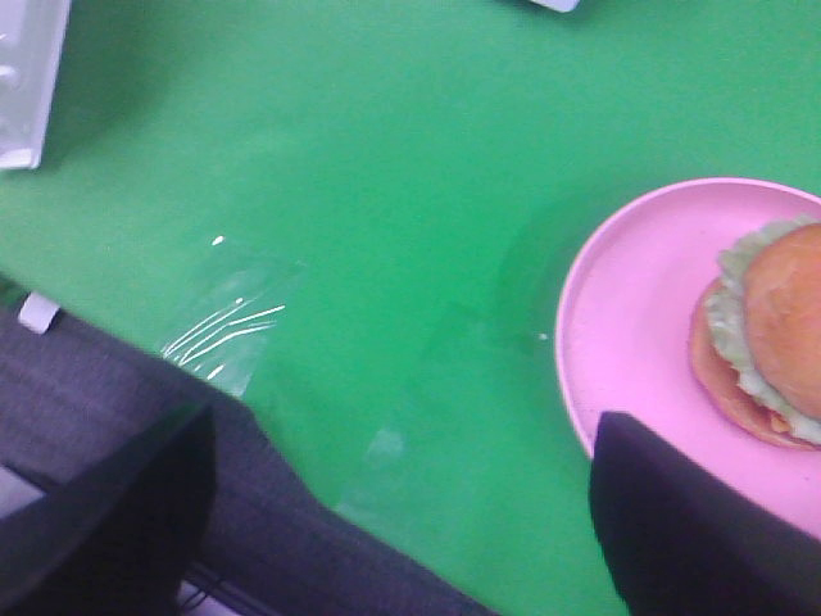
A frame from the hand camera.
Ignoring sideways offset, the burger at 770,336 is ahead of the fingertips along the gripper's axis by 13.9 centimetres.
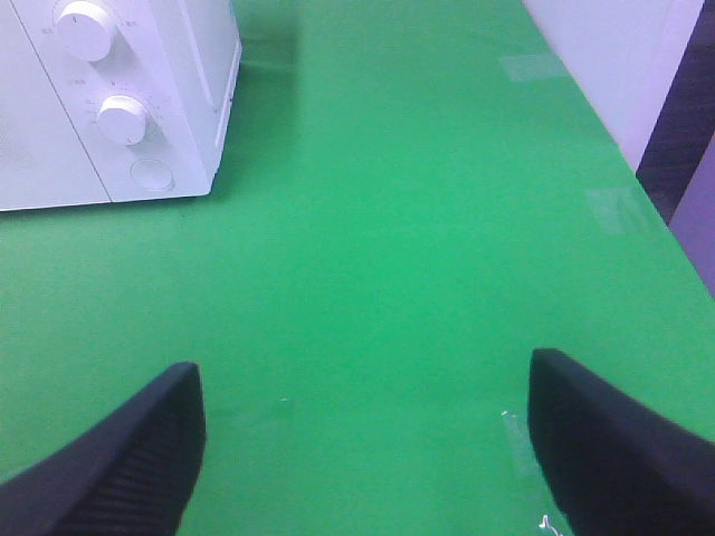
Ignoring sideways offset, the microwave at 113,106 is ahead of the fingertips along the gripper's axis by 35.1 centimetres.
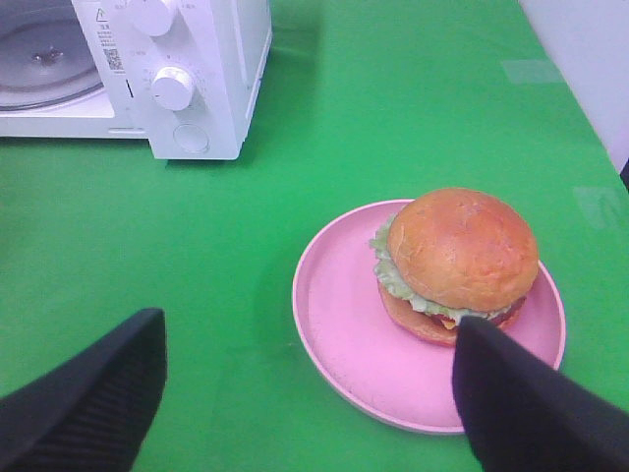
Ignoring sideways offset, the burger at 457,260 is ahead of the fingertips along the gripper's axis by 18.0 centimetres.
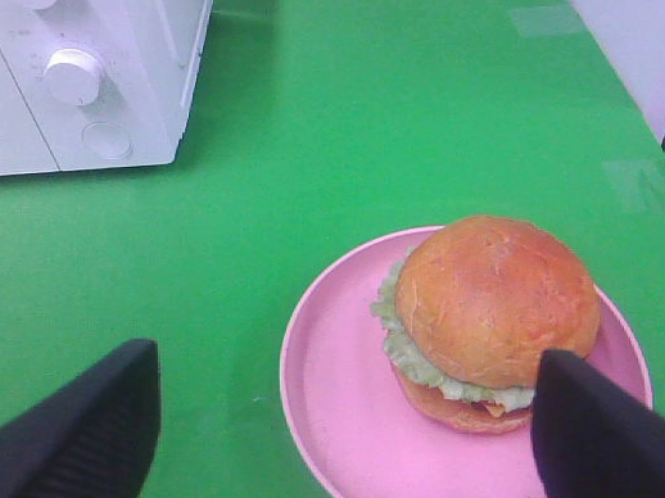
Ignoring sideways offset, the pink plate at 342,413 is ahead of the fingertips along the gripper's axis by 21.8 centimetres.
